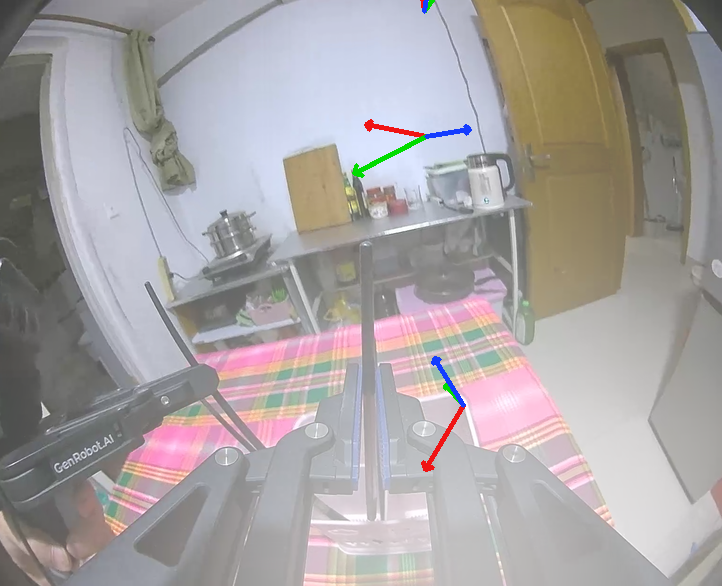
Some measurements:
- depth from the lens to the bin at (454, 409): 22.3cm
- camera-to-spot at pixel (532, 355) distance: 126.1cm
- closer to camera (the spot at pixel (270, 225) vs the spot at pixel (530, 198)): The spot at pixel (530, 198)
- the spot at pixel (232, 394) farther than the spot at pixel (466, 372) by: 9.2cm
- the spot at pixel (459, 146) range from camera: 141.1cm
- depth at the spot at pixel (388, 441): 7.6cm
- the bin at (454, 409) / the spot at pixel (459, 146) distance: 157.4cm
